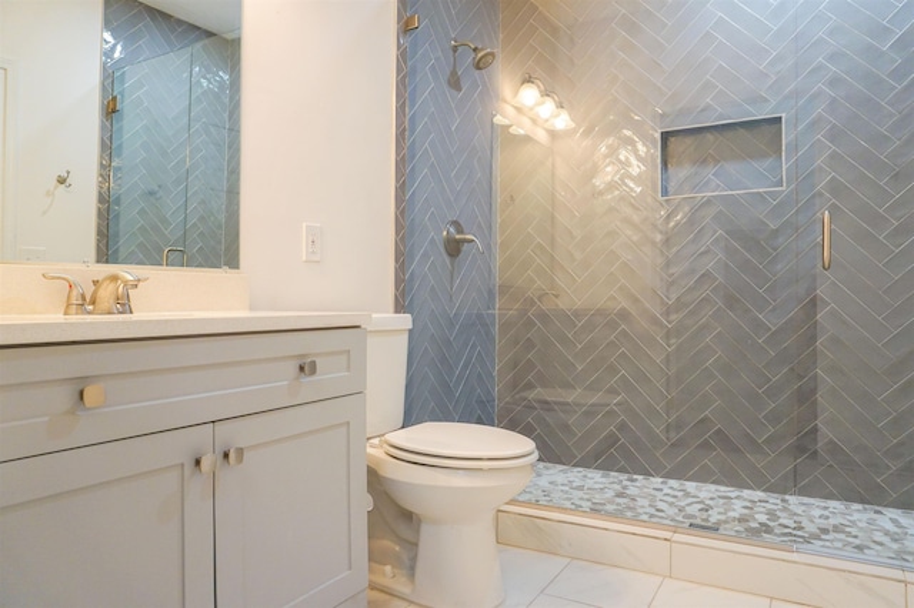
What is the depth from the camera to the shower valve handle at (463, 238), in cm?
252.9
